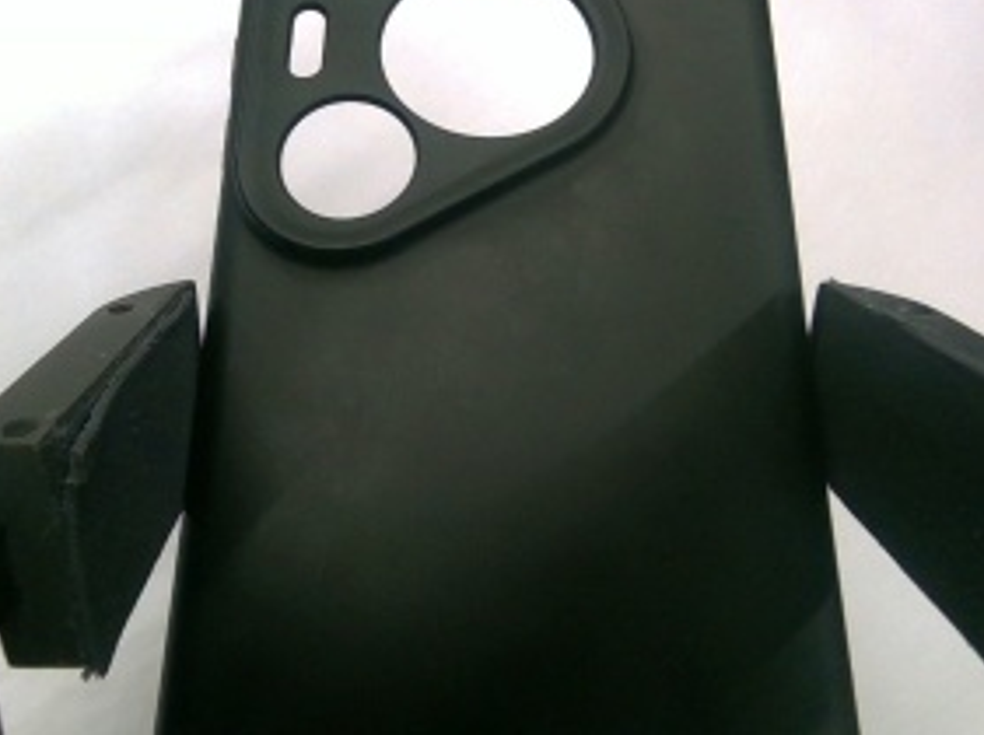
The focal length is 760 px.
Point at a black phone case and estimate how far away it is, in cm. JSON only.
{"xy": [509, 533], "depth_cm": 7.9}
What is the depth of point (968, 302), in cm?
20.7
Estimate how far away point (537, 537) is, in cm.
7.9
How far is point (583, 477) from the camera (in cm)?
8.1
